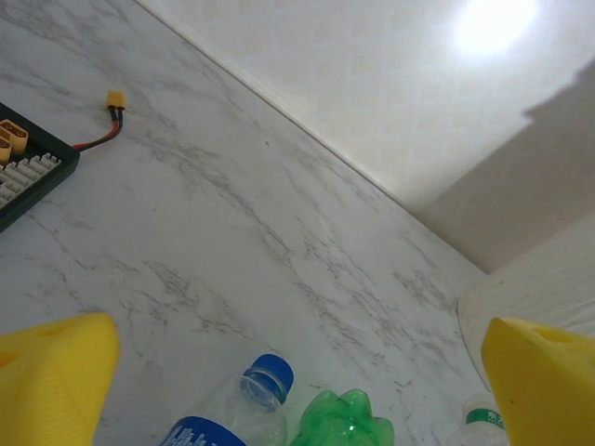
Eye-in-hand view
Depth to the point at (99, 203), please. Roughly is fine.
27 centimetres.
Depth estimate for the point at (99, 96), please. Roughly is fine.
33 centimetres.
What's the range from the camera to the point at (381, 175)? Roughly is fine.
58 centimetres.
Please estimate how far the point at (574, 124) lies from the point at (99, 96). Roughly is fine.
58 centimetres.
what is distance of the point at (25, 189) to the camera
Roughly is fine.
22 centimetres.
